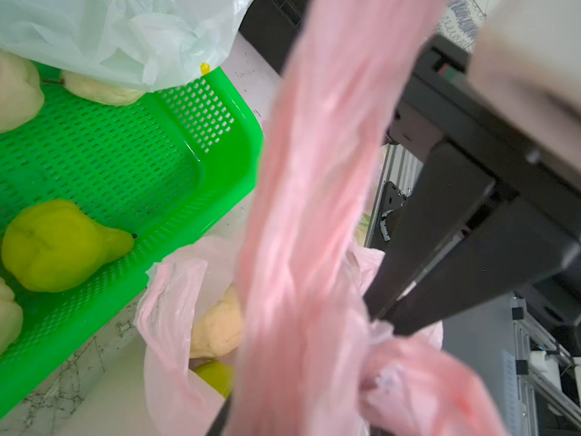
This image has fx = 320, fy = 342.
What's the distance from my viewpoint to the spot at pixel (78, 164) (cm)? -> 34.4 centimetres, roughly.
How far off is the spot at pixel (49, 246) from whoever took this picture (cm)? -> About 26.5 centimetres.
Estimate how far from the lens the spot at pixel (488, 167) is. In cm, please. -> About 8.8 centimetres.
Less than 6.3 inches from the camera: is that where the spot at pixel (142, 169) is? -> Nope.
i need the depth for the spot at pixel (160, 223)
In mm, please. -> That's 371 millimetres.
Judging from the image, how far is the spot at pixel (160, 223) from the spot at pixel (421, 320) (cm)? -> Close to 32.9 centimetres.
